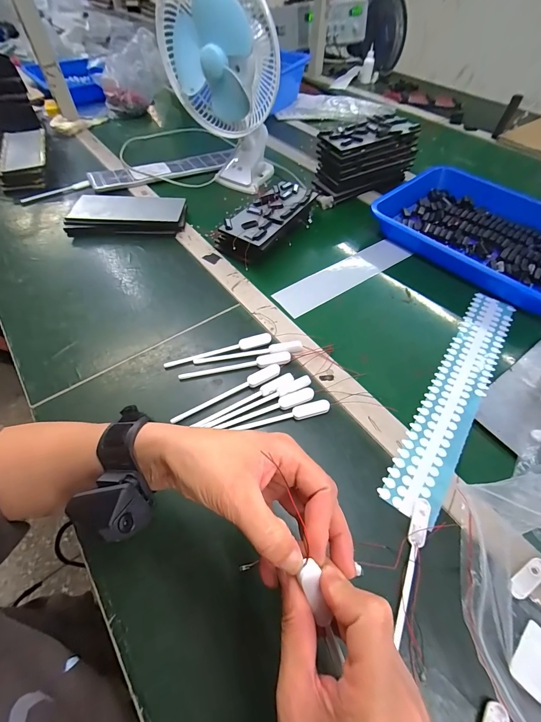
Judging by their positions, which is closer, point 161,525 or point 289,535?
point 289,535

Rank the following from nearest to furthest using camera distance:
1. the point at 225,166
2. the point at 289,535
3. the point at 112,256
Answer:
1. the point at 289,535
2. the point at 112,256
3. the point at 225,166

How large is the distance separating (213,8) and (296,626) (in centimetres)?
74.5

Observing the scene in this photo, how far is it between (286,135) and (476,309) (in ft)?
2.632

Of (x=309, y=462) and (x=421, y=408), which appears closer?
(x=309, y=462)

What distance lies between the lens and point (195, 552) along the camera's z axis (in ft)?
0.974

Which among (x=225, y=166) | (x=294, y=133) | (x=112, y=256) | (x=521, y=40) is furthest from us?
(x=521, y=40)

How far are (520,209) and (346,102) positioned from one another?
593mm

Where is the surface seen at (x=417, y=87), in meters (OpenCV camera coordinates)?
(0.504, -0.938, 1.067)

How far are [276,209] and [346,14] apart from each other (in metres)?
1.260

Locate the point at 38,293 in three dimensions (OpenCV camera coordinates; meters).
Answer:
(-0.357, -0.104, 0.477)

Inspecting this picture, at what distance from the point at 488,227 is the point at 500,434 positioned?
421 millimetres

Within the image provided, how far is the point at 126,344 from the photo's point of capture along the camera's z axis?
1.400ft

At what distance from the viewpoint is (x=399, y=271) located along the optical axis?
1.771ft

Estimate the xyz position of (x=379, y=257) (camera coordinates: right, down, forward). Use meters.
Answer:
(0.197, -0.187, 0.560)

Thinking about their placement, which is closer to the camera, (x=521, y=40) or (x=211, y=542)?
(x=211, y=542)

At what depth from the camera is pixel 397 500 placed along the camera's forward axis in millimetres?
319

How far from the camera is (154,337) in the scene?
1.422 feet

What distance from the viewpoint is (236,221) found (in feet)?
1.680

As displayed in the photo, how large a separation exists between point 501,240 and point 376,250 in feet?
0.723

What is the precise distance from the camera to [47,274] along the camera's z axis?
50.2 centimetres

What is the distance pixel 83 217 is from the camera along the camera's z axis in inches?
21.99

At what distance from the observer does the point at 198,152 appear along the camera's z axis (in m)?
0.763
